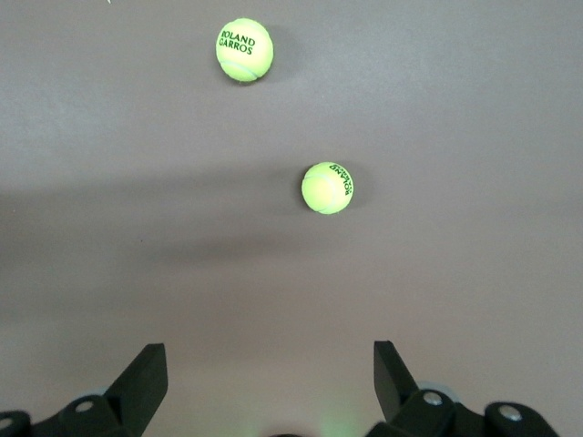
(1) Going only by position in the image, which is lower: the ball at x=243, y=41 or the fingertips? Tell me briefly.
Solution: The fingertips are lower in the image.
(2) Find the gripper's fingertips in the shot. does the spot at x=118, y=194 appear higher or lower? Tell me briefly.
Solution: In the shot, the spot at x=118, y=194 appears higher than the gripper's fingertips.
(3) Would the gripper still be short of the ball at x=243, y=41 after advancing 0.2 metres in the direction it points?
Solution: Yep
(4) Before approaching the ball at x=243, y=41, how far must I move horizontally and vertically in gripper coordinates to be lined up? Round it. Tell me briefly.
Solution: It's 4 centimetres left and 23 centimetres up.
